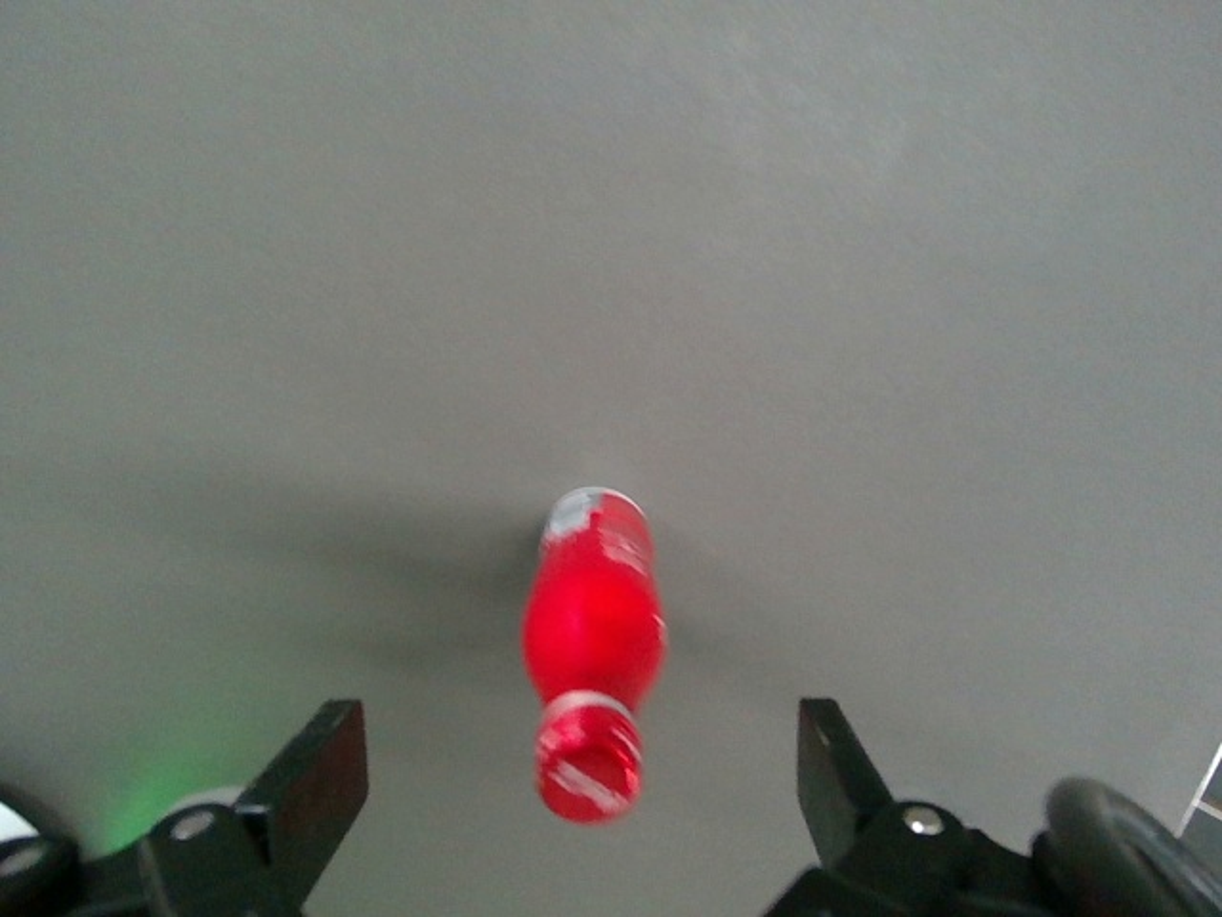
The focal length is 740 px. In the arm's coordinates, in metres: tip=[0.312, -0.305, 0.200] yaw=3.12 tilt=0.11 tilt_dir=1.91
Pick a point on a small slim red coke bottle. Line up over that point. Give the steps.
Small slim red coke bottle: pixel (596, 629)
Spot straight below the gripper: (584, 468)
Offset right in the image ≈ 0.005 m
Offset up in the image ≈ -0.012 m
Image right, in the arm's axes = (cos(yaw), sin(yaw)) = (cos(3.12), sin(3.12)) = (-1.000, 0.022)
Image up, in the arm's axes = (-sin(yaw), cos(yaw)) = (-0.022, -1.000)
Move = offset right × image right + offset up × image up = 0.005 × (-1.000, 0.022) + (-0.012) × (-0.022, -1.000) = (-0.005, 0.012) m
Goal = tip + move = (0.312, -0.305) + (-0.005, 0.012) = (0.307, -0.293) m
Length of the move = √((-0.005)² + 0.012²) = 0.013 m
Lined up already (within 0.02 m)? 0.013 < 0.02, so yes
